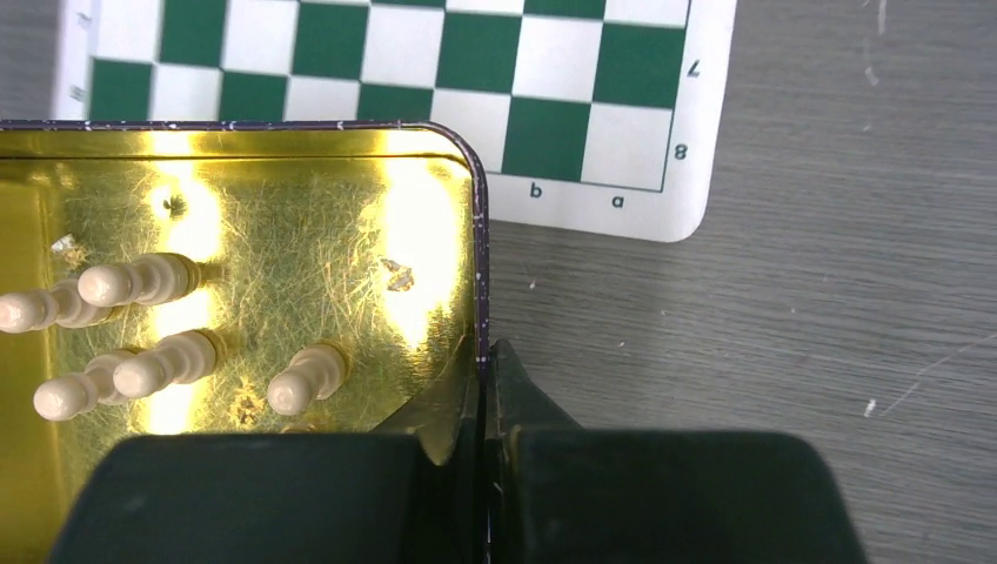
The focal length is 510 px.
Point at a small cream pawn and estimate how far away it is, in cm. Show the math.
Location: (309, 381)
Edge pixels: (277, 411), (336, 351)
Size in the image = sqrt((336 - 277)^2 + (411 - 351)^2) = 84 px
Physical size ≈ 2.4 cm
Distance = focal length * physical size / size in the image = 510 * 2.4 / 84 = 14.6 cm
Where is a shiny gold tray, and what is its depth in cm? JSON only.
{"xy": [323, 214], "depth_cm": 15.5}
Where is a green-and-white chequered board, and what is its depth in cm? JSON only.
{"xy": [573, 82], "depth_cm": 23.2}
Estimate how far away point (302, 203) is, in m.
0.155
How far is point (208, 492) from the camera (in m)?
0.032
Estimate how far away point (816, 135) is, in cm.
22.0
